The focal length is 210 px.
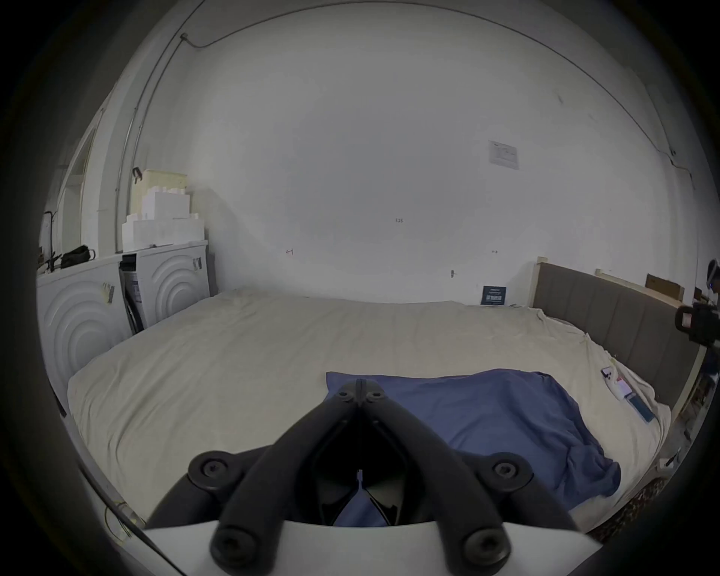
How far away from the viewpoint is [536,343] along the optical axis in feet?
2.122

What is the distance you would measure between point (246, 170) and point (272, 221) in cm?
43.4

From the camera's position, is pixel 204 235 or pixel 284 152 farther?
pixel 204 235

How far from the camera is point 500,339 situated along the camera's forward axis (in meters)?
0.718

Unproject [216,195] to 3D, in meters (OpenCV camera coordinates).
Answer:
(-1.027, -0.669, 1.199)

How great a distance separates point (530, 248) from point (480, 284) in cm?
45.0

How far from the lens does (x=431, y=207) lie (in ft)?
3.642

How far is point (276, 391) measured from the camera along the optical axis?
452mm

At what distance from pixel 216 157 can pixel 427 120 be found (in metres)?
1.474

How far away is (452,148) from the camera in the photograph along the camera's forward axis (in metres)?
1.005

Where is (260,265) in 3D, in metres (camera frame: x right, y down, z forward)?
(-0.654, -0.151, 1.291)

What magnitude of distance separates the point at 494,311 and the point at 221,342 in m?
1.298

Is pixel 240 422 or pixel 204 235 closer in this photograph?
pixel 240 422

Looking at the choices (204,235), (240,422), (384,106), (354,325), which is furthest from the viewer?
(204,235)

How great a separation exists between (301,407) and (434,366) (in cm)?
39.0

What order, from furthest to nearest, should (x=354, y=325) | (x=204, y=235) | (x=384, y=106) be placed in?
(x=204, y=235)
(x=384, y=106)
(x=354, y=325)

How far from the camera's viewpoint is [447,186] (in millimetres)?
1070

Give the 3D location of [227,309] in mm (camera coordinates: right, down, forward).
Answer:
(-656, 105, 917)

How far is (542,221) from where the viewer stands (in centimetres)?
103.2

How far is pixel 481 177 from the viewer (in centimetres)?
102.8

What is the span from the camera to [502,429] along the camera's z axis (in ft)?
1.065

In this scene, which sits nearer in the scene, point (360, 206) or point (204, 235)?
point (360, 206)

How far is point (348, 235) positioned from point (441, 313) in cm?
66.7
